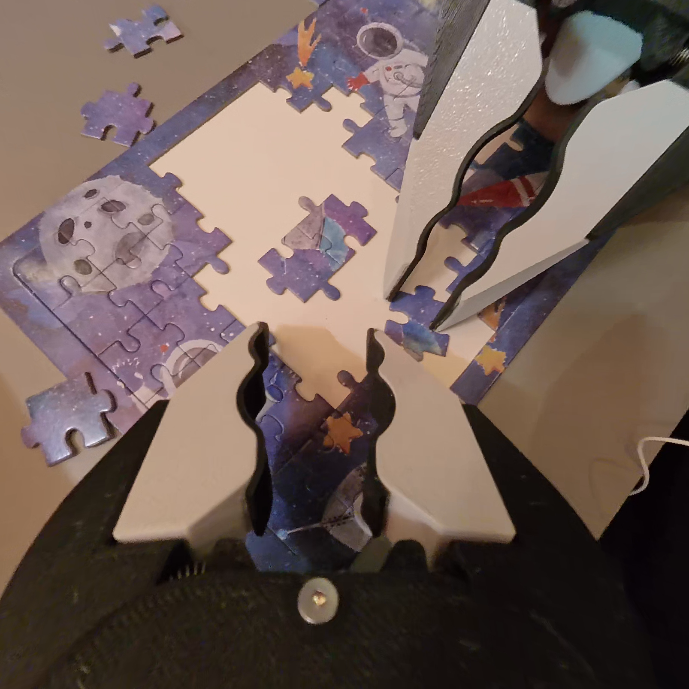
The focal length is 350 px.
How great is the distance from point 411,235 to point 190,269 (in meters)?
0.104

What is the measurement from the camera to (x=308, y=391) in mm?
155

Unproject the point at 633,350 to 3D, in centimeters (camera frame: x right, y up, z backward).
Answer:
(14.1, -0.4, -18.0)

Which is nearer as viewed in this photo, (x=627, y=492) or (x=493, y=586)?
(x=493, y=586)

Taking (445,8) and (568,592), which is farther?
(445,8)

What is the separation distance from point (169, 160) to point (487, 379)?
195mm

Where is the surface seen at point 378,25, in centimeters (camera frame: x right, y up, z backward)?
(1.9, 19.1, -22.4)

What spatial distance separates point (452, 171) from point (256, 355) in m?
0.096

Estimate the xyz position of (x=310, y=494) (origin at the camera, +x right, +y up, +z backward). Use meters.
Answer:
(-0.015, -0.064, -0.142)

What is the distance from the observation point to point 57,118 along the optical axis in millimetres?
182

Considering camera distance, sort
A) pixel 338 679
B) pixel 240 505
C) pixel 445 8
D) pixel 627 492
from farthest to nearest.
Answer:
pixel 627 492
pixel 445 8
pixel 240 505
pixel 338 679

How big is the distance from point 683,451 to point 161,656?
0.216 metres

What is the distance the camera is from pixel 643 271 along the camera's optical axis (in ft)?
0.635

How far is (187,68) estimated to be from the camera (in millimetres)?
202

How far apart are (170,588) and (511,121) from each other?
0.153 m

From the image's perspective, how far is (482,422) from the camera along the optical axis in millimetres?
89

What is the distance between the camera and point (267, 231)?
17.7 cm

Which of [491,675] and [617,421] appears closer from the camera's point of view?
[491,675]

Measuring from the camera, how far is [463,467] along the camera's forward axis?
7.5 centimetres

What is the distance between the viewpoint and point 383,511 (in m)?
0.072

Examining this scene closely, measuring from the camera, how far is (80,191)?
171 mm

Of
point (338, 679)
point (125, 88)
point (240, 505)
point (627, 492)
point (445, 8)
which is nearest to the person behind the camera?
point (338, 679)

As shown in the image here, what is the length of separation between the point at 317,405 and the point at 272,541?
58mm
